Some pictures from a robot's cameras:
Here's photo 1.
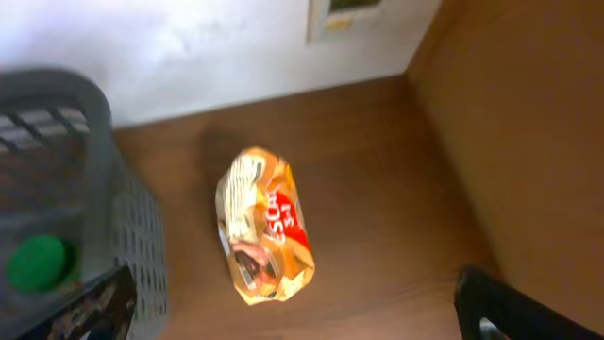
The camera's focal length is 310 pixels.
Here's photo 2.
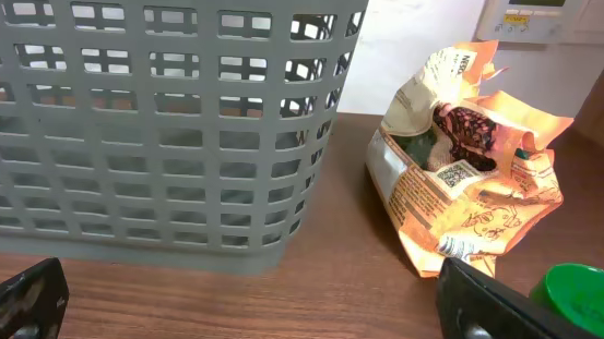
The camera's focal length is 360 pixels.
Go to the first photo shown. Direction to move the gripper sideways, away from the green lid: right.
